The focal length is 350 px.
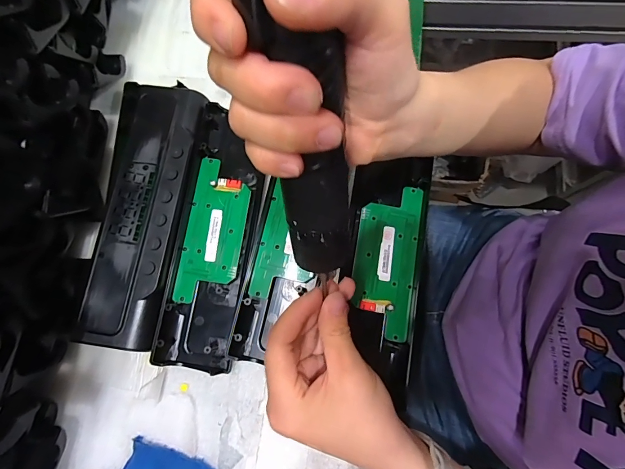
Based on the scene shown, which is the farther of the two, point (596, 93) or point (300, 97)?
point (596, 93)

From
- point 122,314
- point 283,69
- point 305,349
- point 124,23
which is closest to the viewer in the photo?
point 283,69

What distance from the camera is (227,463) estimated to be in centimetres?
29.7

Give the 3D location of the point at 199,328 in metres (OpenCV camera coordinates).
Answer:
(-0.103, 0.086, 0.321)

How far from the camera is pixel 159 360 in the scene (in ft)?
0.995

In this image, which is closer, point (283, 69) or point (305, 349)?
point (283, 69)

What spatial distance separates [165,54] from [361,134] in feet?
1.055

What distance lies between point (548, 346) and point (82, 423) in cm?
40.2

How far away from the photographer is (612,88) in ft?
0.785

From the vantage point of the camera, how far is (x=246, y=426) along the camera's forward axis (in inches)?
11.88

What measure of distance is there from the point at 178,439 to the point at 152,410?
1.36 inches

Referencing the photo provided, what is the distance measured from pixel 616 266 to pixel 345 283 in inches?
6.79

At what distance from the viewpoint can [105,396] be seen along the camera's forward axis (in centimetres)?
31.5

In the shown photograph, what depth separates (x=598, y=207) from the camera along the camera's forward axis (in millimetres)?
259

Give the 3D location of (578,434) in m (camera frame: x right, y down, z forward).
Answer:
(0.184, 0.138, 0.242)

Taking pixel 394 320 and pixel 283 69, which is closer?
pixel 283 69

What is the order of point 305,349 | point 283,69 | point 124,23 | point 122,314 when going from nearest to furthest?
point 283,69 → point 305,349 → point 122,314 → point 124,23

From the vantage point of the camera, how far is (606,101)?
0.802ft

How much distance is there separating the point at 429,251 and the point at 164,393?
387 mm

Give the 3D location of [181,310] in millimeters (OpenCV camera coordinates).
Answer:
(-120, 69, 320)

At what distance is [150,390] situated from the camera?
0.301 metres

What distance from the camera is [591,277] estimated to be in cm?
23.7

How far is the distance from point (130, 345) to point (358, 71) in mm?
274
